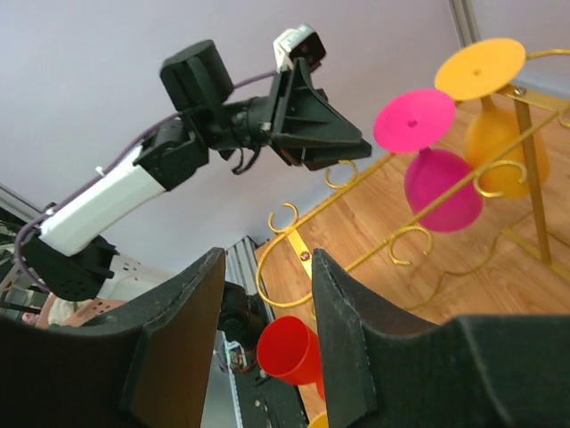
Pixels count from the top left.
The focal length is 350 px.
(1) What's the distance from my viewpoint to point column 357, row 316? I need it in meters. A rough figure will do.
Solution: 0.08
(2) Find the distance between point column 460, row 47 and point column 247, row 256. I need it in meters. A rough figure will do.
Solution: 0.73
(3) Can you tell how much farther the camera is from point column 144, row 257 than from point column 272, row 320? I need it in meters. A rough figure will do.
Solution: 0.18
